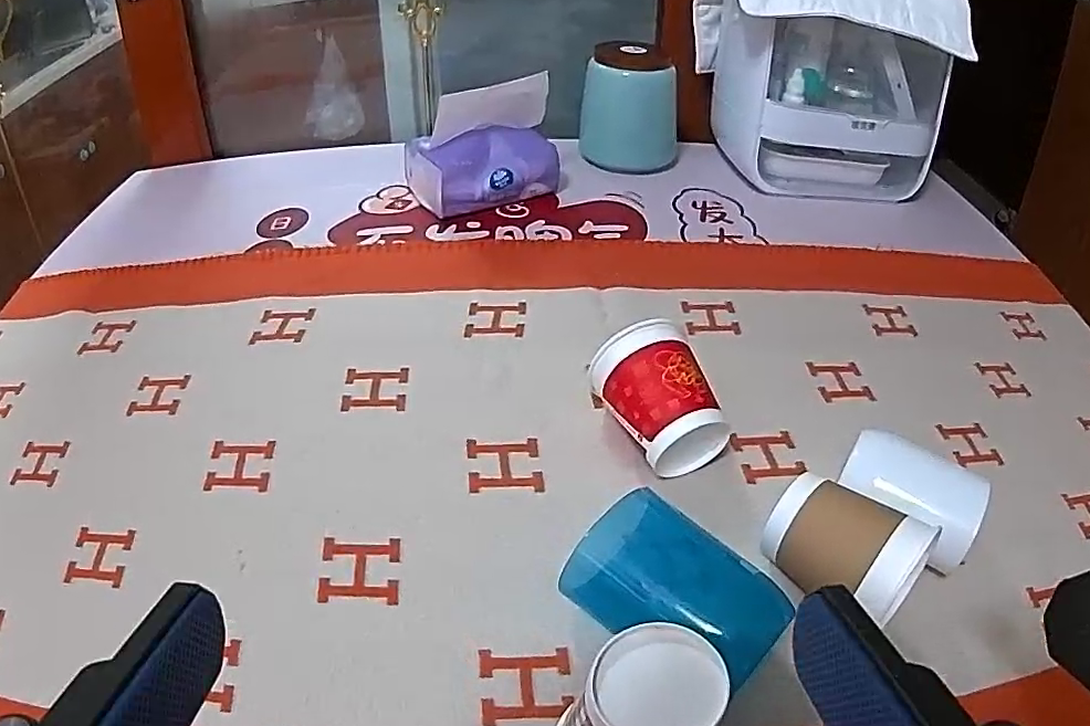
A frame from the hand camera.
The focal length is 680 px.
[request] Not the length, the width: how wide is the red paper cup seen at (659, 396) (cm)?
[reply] Close to 6.0 cm.
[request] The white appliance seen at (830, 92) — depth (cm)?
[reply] Somewhere near 60.8 cm.
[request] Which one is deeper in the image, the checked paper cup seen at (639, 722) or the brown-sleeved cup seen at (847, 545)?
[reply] The brown-sleeved cup is the farther one.
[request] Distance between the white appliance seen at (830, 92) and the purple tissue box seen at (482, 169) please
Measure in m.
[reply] Estimated: 0.383 m.
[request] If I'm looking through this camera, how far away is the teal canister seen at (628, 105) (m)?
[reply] Roughly 0.669 m.
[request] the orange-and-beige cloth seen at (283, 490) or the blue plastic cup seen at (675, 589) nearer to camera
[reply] the blue plastic cup
